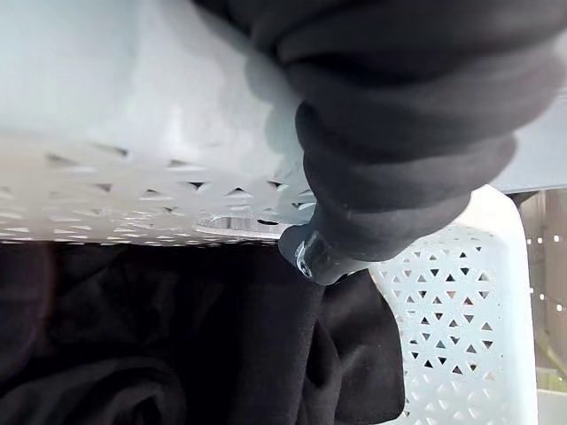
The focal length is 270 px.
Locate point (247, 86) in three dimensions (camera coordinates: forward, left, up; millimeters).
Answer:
(54, 9, 27)

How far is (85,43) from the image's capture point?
0.123 ft

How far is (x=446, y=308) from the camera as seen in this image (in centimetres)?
19.6

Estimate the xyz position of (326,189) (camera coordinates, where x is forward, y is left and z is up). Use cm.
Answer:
(7.2, -1.0, 0.9)

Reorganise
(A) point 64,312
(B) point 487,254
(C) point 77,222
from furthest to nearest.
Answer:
1. (B) point 487,254
2. (A) point 64,312
3. (C) point 77,222

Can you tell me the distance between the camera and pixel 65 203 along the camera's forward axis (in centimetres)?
8.4

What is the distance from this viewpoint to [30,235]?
126 mm

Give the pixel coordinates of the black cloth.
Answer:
(176,336)

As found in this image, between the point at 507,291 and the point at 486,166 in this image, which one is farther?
the point at 507,291

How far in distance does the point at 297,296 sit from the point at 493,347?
0.471 feet

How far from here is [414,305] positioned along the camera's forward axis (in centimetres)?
21.0

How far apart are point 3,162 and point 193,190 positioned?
39mm

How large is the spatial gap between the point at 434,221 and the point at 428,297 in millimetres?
158

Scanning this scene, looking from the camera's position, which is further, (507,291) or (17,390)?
(507,291)

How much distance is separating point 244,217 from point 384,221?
0.06m

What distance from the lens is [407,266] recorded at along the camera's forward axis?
213mm

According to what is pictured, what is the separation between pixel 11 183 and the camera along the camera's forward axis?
65 millimetres

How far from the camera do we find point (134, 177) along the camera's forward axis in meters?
0.07
